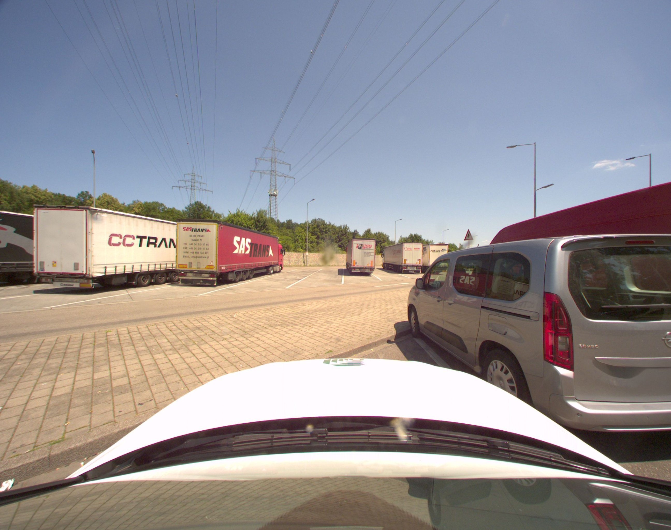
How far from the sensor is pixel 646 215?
10.9ft

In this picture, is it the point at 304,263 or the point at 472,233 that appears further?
the point at 304,263

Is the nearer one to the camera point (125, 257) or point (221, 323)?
point (221, 323)

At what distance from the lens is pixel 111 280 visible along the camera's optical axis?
12.8 m

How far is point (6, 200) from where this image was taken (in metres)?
74.8

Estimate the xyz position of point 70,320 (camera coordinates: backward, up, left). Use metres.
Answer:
(-6.88, -1.53, 7.40)

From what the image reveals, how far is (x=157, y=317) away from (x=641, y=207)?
32.9 ft

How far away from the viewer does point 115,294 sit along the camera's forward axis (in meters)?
12.0

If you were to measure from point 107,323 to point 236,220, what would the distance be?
3808 cm

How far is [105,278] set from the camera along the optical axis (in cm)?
1270

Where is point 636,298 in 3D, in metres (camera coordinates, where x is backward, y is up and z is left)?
(-2.00, -0.27, -2.36)

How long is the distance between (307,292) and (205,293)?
5336mm

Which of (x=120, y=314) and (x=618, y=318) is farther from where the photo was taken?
(x=120, y=314)

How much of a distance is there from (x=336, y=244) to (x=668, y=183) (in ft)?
185

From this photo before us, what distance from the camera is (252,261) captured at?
67.4 feet

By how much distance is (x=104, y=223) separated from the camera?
1209 centimetres

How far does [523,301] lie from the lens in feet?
7.46

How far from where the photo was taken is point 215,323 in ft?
19.3

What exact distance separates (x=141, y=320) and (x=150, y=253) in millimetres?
10497

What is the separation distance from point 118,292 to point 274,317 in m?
11.3

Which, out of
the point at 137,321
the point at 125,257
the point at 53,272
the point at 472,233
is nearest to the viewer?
the point at 137,321

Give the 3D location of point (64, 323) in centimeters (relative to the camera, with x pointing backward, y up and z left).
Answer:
(-648, -151, 712)

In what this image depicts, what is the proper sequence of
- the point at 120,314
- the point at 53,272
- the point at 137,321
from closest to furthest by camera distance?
the point at 137,321
the point at 120,314
the point at 53,272
